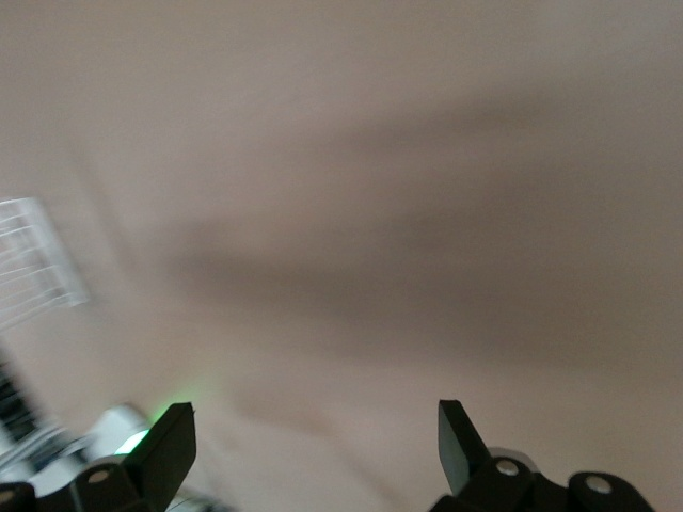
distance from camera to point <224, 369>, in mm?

~697 millimeters

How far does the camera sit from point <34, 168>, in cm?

~72.5 centimeters

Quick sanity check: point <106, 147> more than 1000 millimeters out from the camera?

No

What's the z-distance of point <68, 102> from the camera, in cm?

~58.7 centimeters

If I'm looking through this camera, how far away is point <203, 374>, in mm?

~745 millimeters

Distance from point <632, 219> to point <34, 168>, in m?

~0.882 meters

